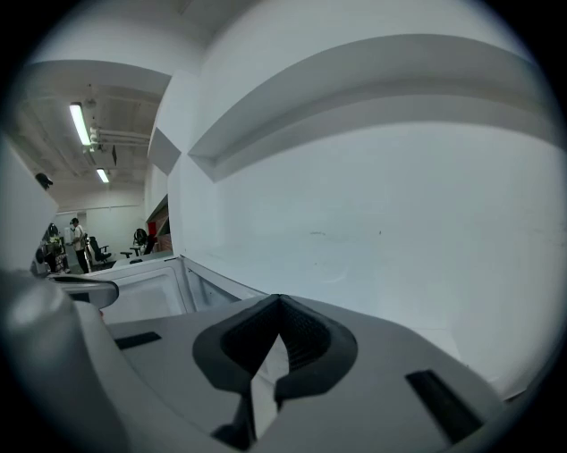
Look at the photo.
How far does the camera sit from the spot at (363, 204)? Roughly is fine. 33 centimeters
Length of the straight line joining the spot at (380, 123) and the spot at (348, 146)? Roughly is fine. 11 centimeters
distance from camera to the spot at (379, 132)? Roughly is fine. 27 centimeters
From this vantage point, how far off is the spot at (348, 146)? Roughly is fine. 33 centimeters
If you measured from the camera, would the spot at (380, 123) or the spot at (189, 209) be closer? the spot at (380, 123)
